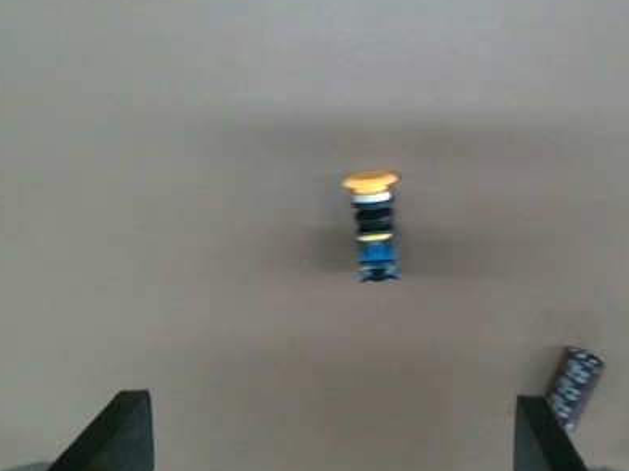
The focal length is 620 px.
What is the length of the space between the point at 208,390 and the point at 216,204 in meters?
0.16

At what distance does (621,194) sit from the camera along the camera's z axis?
45.6 cm

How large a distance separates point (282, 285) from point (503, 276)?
0.18 metres

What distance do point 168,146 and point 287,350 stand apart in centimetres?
19.0

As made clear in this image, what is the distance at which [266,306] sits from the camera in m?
0.52

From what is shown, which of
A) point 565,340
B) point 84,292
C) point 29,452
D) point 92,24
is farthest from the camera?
point 29,452

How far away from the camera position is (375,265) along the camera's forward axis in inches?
18.21

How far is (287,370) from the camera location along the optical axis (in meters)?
0.53

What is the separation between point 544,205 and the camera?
1.529 feet

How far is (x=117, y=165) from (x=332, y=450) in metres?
0.30

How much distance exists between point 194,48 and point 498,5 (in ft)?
0.74

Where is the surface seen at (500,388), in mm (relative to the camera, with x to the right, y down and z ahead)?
(156, 128, 516)

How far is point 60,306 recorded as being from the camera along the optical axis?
537 millimetres

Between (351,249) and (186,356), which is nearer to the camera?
(351,249)

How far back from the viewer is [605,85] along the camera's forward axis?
17.08 inches

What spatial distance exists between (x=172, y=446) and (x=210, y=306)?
136 millimetres

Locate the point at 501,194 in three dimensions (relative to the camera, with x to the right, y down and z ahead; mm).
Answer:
(145, -32, 467)

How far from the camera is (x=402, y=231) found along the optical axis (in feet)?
1.59

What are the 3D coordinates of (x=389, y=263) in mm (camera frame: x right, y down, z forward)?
(57, 20, 461)

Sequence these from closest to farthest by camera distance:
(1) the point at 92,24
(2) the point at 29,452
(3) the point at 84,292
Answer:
(1) the point at 92,24
(3) the point at 84,292
(2) the point at 29,452

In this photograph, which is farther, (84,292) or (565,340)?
(84,292)

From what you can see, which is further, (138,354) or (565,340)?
(138,354)

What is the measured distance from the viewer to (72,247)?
0.52m
